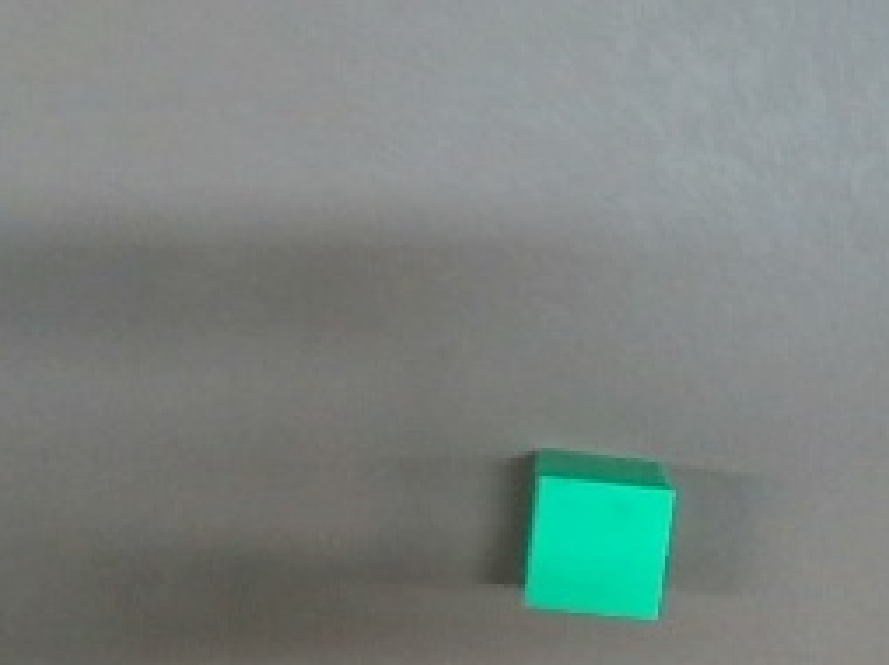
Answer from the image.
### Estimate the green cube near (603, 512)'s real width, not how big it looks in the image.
3.5cm

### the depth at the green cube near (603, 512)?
34.5cm

